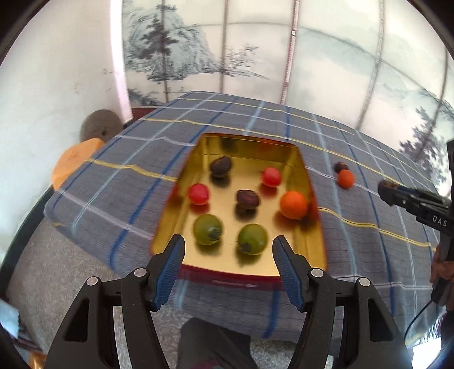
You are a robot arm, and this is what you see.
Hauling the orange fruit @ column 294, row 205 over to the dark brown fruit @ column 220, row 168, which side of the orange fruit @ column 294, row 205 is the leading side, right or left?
left

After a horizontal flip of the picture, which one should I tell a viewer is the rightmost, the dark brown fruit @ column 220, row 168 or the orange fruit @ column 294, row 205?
the dark brown fruit

